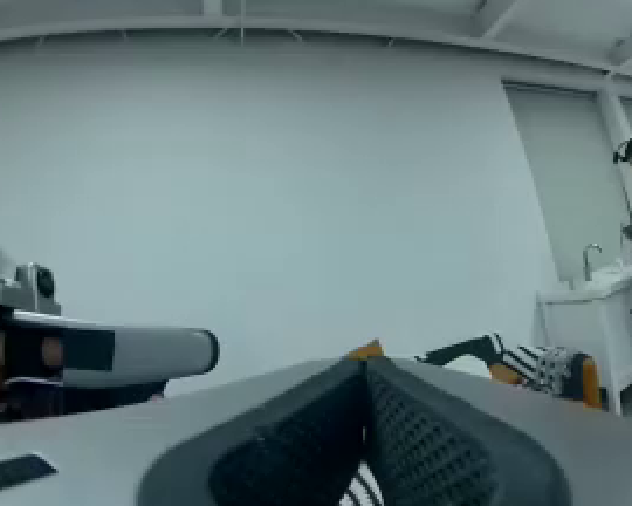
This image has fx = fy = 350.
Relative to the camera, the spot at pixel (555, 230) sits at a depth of 8.2ft.
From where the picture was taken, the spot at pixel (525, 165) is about 7.6ft away.
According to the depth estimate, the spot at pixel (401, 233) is 6.7ft from the camera.
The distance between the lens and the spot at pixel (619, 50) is 8.0ft.
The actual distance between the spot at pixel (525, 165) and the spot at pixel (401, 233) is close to 4.0ft.
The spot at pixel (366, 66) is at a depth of 7.1ft.
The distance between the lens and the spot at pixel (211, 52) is 6.5ft.
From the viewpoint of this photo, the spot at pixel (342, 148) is 6.7ft away.
